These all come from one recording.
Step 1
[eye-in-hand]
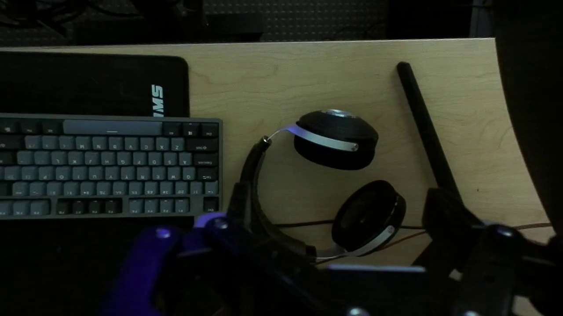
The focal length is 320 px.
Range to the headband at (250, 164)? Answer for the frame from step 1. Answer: 428 mm
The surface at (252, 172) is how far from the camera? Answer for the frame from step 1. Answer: 427 mm
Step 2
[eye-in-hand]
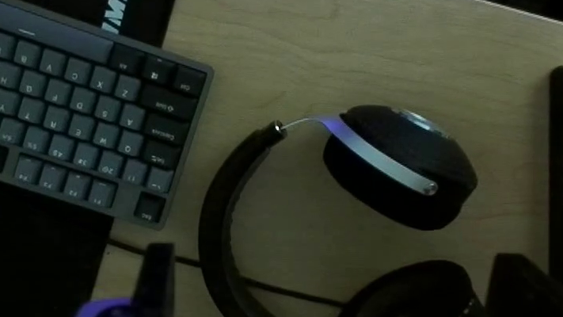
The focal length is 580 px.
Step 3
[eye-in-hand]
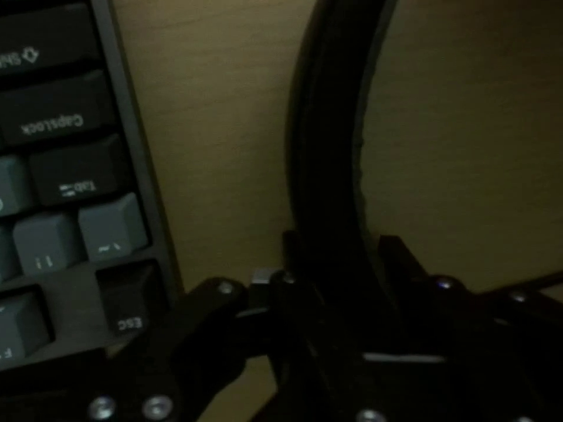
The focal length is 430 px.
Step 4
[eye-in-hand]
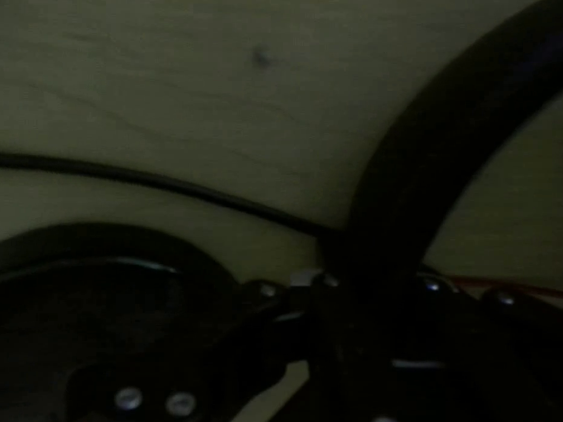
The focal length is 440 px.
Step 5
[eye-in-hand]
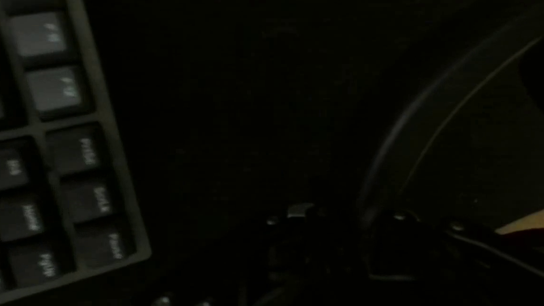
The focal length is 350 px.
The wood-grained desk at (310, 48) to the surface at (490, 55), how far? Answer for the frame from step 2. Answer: 140 mm
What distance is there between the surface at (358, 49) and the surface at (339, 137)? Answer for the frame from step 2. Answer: 106 mm
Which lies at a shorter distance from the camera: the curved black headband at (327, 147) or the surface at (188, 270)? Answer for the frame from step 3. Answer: the curved black headband at (327, 147)
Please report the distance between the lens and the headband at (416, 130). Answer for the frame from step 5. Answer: 116 mm
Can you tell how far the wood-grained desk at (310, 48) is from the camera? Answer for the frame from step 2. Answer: 461 mm
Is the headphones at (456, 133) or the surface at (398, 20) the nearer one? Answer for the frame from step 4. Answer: the headphones at (456, 133)
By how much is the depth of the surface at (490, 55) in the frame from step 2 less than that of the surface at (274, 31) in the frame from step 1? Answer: 720 mm
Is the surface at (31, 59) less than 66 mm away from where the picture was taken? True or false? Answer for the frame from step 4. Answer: false
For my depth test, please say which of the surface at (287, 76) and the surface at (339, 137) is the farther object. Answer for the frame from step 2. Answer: the surface at (287, 76)
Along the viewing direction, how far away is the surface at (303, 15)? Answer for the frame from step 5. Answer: 190 mm
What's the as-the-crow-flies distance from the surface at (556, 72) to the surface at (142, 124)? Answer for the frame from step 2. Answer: 321 mm
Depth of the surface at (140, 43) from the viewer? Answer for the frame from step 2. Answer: 432 mm
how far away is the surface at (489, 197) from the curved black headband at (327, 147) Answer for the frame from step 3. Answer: 102 mm
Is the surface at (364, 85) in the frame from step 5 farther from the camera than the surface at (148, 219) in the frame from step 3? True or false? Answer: true
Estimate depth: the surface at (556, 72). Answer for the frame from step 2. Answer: 476 mm
